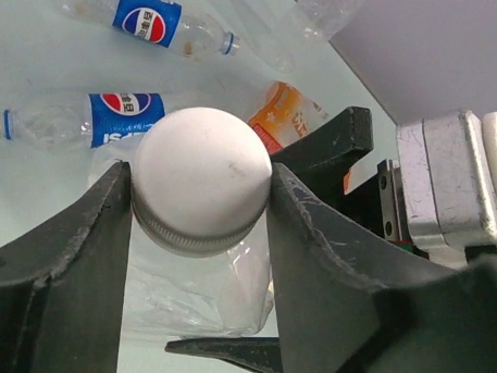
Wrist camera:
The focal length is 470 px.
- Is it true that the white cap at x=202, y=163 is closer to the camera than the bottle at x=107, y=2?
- Yes.
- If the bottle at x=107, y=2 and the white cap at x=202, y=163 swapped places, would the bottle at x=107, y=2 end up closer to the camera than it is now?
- Yes.
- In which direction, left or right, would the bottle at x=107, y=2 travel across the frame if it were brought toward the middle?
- Right.
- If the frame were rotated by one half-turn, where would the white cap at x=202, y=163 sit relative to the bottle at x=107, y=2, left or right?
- Left.
